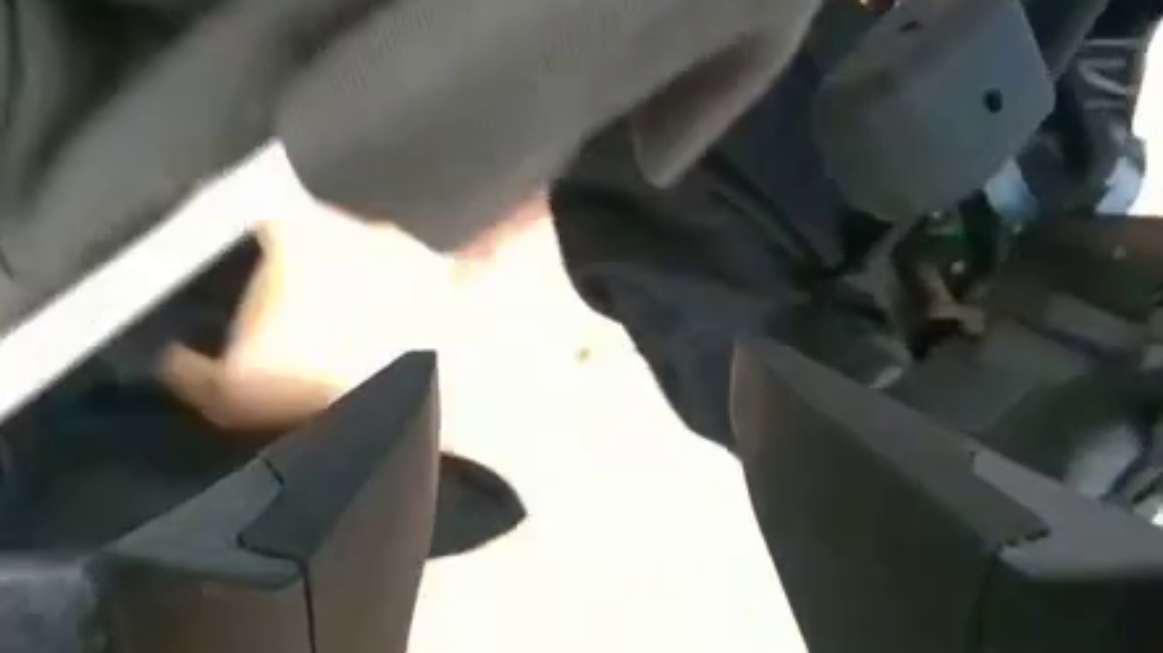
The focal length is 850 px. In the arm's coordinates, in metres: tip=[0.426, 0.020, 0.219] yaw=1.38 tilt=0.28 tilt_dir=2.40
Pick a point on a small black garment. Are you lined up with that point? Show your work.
Small black garment: pixel (702, 258)
Where the gripper would land: (448, 226)
Error right in the image ≈ 0.084 m
Error up in the image ≈ -0.008 m
Image right, in the arm's axes = (cos(yaw), sin(yaw)) = (cos(1.38), sin(1.38)) = (0.190, 0.982)
Image up, in the arm's axes = (-sin(yaw), cos(yaw)) = (-0.982, 0.190)
Move = error right · image right + error up · image up = 0.084 · (0.190, 0.982) + (-0.008) · (-0.982, 0.190) = (0.024, 0.081) m
New position = tip + move = (0.426, 0.020) + (0.024, 0.081) = (0.450, 0.101) m
Length of the move = √(0.024² + 0.081²) = 0.084 m
Lined up (within 0.02 m)? 0.084 ≥ 0.02, so no
